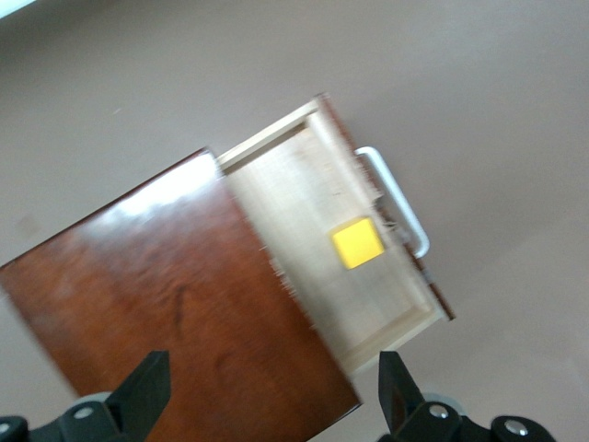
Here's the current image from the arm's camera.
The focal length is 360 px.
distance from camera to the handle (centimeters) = 46.5
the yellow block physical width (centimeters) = 5.4
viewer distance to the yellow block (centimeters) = 45.7
